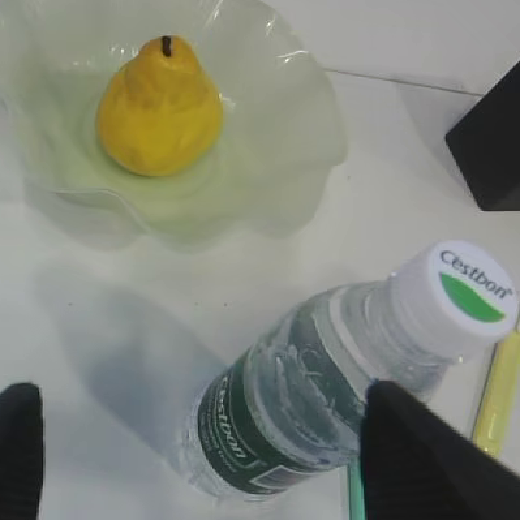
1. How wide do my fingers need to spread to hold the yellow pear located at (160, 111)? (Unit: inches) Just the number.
2.8
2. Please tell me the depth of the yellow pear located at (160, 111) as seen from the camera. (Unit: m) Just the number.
0.345
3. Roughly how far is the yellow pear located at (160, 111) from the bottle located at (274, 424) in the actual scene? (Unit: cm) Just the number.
18.4
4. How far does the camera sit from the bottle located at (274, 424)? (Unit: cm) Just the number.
23.7
